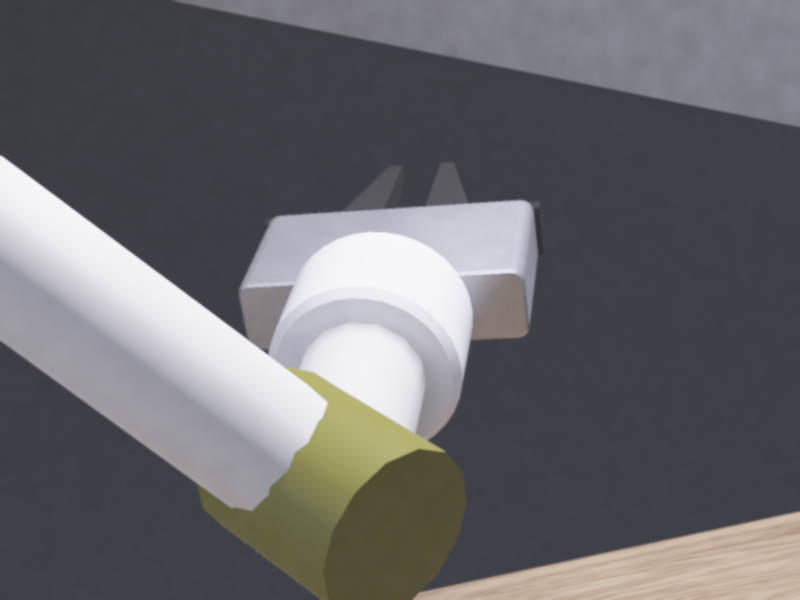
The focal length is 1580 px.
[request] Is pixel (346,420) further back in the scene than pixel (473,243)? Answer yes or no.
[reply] no
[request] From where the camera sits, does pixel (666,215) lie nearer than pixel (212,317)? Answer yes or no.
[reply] no
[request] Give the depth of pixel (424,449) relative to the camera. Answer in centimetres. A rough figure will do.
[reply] approx. 47 cm
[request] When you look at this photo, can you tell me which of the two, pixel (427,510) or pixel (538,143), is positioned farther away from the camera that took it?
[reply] pixel (538,143)
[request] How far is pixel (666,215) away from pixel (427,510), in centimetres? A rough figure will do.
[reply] approx. 264 cm
